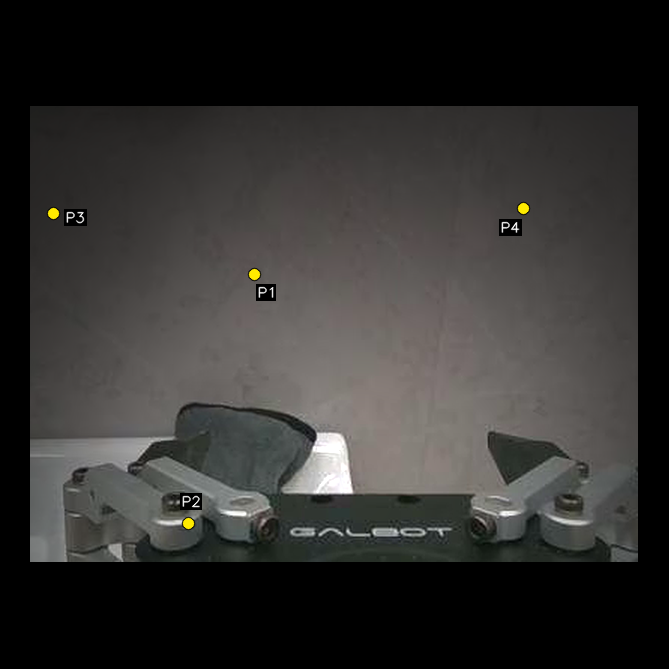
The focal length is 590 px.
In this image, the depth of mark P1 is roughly 17.3 inches.
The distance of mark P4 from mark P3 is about 14.0 inches.
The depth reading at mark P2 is 4.7 inches.
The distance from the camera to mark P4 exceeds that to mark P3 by 3.0 inches.
